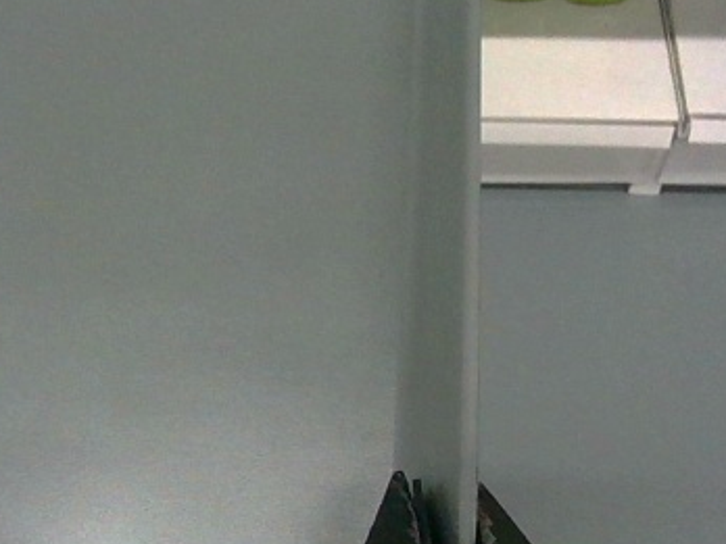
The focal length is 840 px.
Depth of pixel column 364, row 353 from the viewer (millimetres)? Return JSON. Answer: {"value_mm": 111}
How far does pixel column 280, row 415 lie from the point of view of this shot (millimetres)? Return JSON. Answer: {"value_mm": 108}
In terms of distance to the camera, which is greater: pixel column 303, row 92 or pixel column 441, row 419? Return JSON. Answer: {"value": "pixel column 303, row 92"}
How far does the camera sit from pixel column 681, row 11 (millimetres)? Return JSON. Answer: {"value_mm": 1089}
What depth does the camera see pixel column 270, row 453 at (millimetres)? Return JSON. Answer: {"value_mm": 105}
